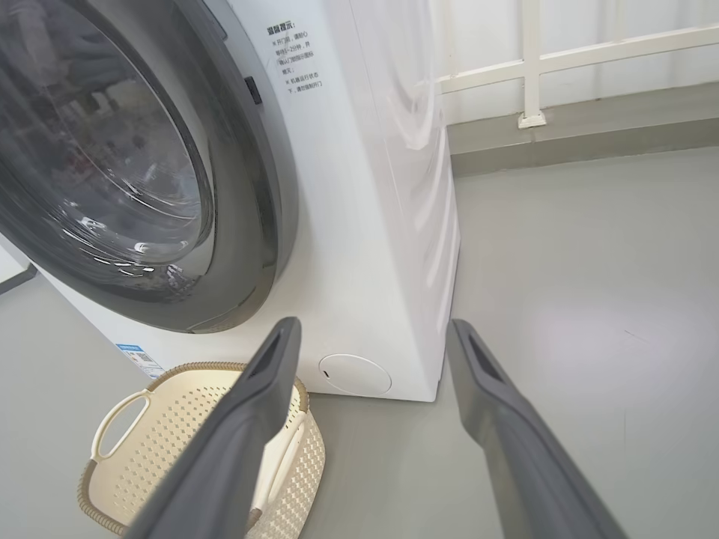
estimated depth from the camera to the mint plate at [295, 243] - No mint plate in this image
